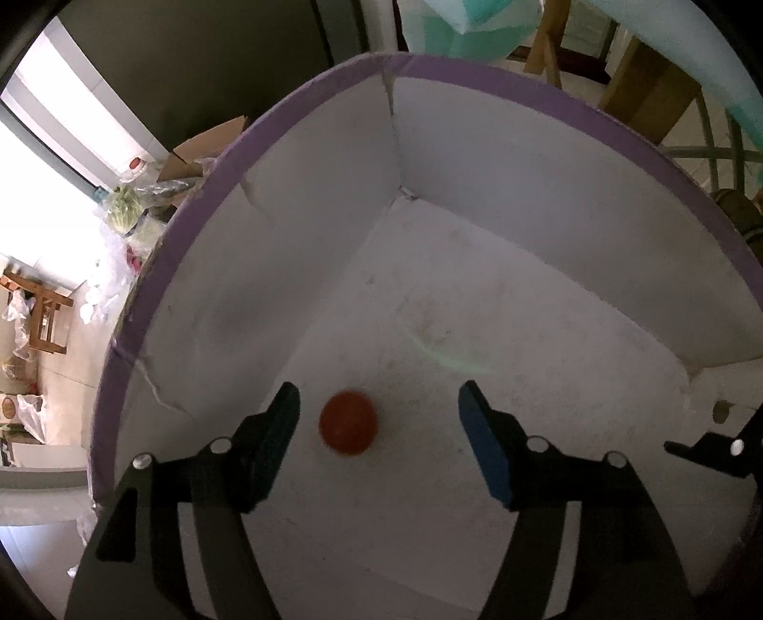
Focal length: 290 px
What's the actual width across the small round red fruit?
3.2 centimetres
